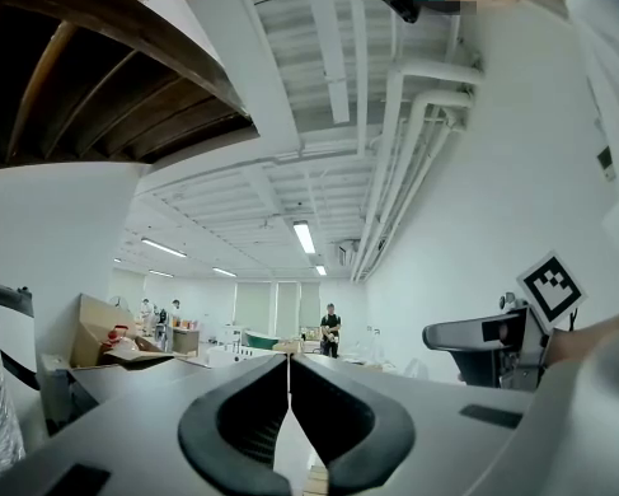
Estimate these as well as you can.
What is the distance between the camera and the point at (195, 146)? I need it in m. about 1.39 m
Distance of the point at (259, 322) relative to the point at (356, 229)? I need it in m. about 3.58 m
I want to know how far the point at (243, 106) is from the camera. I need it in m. about 1.00 m
